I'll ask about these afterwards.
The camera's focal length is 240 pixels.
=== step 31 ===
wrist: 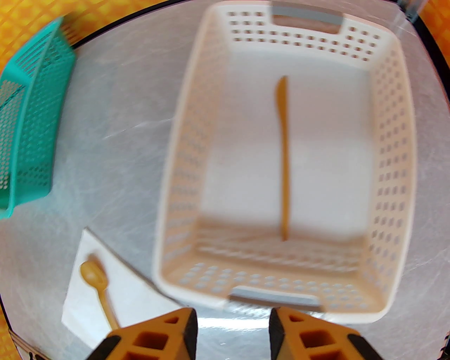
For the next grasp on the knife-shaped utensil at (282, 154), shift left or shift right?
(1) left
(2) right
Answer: 2
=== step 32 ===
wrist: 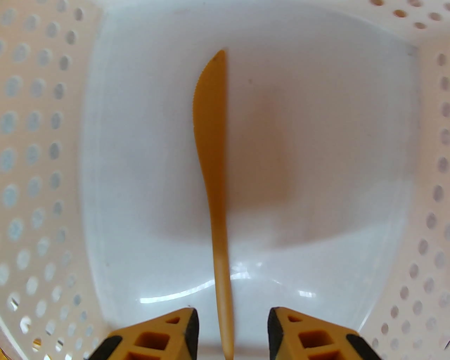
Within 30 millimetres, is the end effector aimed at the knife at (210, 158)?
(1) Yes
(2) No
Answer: 2
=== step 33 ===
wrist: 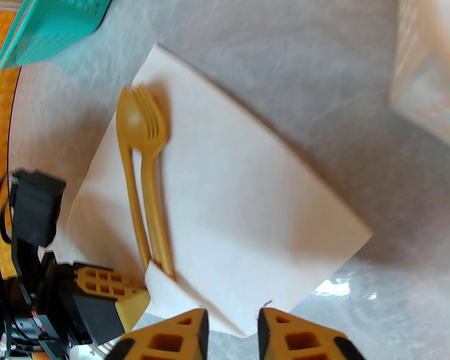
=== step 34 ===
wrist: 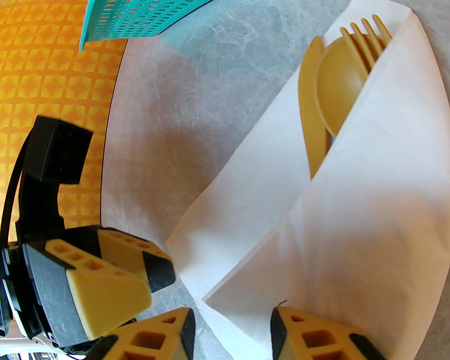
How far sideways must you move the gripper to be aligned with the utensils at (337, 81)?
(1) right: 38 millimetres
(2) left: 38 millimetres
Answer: 1
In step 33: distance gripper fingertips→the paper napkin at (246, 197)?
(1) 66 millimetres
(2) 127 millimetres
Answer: 1
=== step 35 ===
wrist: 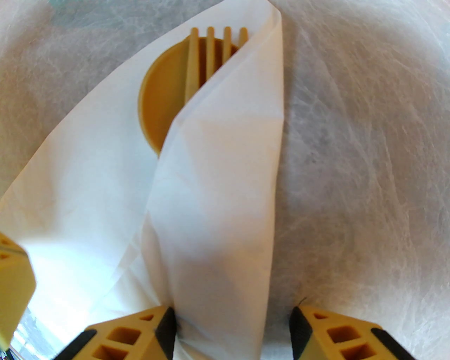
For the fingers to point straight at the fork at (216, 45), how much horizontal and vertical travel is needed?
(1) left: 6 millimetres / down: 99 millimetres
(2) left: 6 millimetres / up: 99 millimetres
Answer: 2
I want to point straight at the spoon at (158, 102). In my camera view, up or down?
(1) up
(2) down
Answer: 1
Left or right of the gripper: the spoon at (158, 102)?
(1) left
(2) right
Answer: 1
